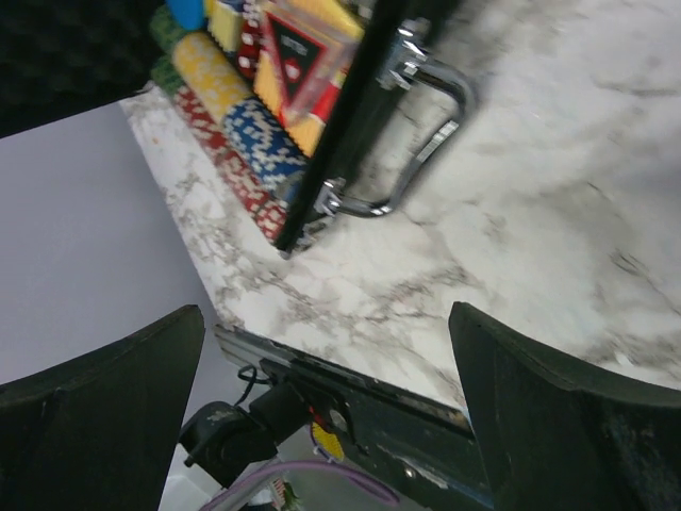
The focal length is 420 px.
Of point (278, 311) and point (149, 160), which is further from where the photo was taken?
point (149, 160)

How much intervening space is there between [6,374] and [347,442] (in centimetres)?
49.7

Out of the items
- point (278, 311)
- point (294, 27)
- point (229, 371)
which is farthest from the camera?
point (229, 371)

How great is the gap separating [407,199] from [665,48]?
0.463 ft

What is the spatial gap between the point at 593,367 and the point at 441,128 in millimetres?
148

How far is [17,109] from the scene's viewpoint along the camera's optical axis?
32.5 centimetres

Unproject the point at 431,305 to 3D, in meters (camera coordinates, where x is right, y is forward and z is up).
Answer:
(0.059, 0.282, -0.032)

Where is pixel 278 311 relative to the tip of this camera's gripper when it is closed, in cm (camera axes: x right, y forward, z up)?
(-7.1, 34.5, -4.4)

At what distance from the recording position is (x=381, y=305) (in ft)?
1.069

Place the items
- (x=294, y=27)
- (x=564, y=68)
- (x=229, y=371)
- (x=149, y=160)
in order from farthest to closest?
(x=229, y=371), (x=149, y=160), (x=294, y=27), (x=564, y=68)

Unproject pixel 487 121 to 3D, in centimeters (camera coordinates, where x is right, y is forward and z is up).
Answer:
(6.8, 19.4, 6.3)

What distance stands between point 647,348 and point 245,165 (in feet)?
0.880

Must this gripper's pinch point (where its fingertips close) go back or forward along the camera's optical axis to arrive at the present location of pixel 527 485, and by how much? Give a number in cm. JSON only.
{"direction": "back", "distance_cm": 6.2}

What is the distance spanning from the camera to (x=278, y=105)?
0.263m

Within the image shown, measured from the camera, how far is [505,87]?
18.1 cm

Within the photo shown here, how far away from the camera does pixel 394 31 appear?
169 millimetres

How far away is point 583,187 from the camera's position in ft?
0.574

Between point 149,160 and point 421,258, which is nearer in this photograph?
point 421,258

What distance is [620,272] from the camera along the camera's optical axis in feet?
0.583

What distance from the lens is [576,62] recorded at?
0.157 metres

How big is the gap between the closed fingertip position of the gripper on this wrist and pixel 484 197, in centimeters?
11.3

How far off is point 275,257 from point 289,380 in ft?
0.619

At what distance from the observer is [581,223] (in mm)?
182

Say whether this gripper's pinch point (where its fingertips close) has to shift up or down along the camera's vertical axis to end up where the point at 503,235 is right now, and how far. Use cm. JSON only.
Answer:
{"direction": "up", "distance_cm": 3.1}

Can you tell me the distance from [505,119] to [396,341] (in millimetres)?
196

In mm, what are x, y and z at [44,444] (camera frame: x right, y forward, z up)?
(-50, 69, -31)

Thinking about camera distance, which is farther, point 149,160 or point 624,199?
point 149,160
